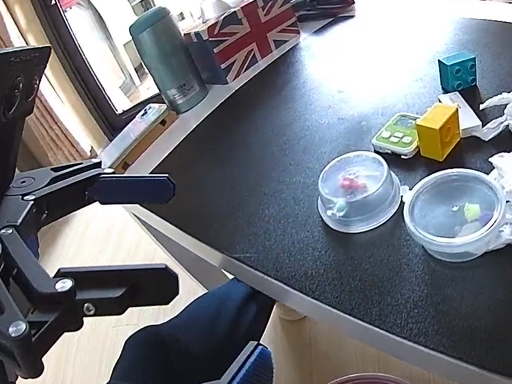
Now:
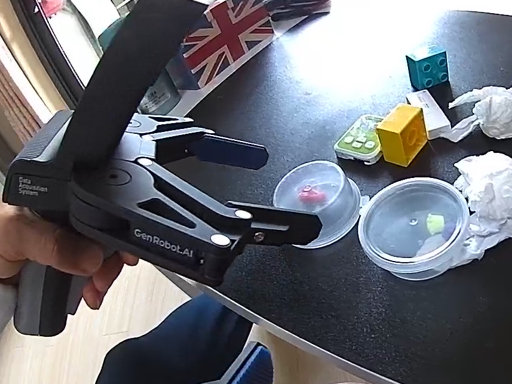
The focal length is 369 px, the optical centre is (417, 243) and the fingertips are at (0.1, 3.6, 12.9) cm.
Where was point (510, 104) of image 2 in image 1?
out of view
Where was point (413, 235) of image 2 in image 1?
[453, 221]
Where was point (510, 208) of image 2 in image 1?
out of view
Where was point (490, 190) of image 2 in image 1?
out of view
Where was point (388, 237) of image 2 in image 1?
[431, 221]
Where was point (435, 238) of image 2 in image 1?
[472, 225]
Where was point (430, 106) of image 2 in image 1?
[462, 107]
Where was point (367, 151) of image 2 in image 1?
[404, 145]
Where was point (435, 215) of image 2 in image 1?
[472, 204]
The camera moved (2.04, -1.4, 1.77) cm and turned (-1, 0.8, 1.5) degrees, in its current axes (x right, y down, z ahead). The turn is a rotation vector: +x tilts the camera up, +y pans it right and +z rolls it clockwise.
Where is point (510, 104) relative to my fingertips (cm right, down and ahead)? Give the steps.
In image 1: out of view, so can't triangulate
Estimated depth ≈ 24.2 cm
Right of the camera ≈ 6.6 cm
Down from the camera ≈ -9.8 cm
From the fingertips = (right, down, depth) - fingertips = (6.6, -9.8, 24.2) - (0.1, 3.6, 12.9) = (6.5, -13.4, 11.3) cm
Between the fingers? no
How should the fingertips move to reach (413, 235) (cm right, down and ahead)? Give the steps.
In image 1: (453, 221)
Lens distortion: small
Corrected for the turn = (453, 221) rotated by (1, -0.8, -1.5) degrees = (447, 214)
Parallax in x = 447 - 413 = 34 px
Pixels from centre = 447 - 417 = 30 px
Depth = (focal length * move right - pixels from centre * move ahead) / parallax = (369 * 2.04 - 30 * 1.77) / 34 = (752.76 - 53.1) / 34 = 699.66 / 34 = 20.6 cm
Right of the camera = (x - centre x) * depth / focal length = (413 - 417) * 20.6 / 369 = -0.2 cm
Down from the camera = (y - centre y) * depth / focal length = (235 - 243) * 20.6 / 369 = -0.4 cm
From the fingertips = (right, down, depth) - fingertips = (-0.2, -0.4, 20.6) - (0.1, 3.6, 12.9) = (-0.3, -4.0, 7.7) cm
Between the fingers? no
